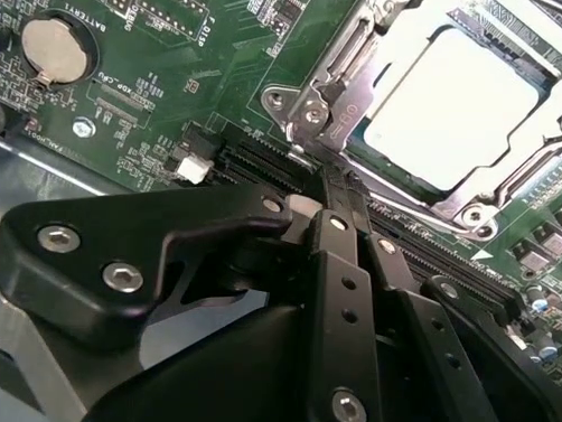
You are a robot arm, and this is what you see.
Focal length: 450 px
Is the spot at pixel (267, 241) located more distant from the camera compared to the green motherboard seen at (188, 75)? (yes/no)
No.
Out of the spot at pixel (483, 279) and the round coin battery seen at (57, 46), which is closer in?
round coin battery seen at (57, 46)
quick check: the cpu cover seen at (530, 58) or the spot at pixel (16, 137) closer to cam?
cpu cover seen at (530, 58)
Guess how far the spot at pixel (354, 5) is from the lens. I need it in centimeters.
12.7
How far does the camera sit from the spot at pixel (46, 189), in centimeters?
15.9
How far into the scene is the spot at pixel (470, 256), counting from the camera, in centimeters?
17.5
